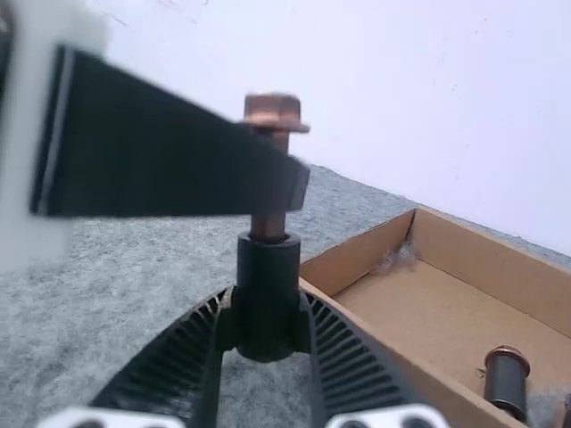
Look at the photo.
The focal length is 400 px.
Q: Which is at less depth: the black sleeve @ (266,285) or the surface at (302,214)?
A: the black sleeve @ (266,285)
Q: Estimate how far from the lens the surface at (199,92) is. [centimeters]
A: 60.8 cm
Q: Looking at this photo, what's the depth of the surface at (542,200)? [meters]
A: 0.386 m
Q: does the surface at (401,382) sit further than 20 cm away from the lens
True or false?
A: false
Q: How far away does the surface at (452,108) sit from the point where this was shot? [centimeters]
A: 40.8 cm
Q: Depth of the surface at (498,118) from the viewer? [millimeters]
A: 387 mm
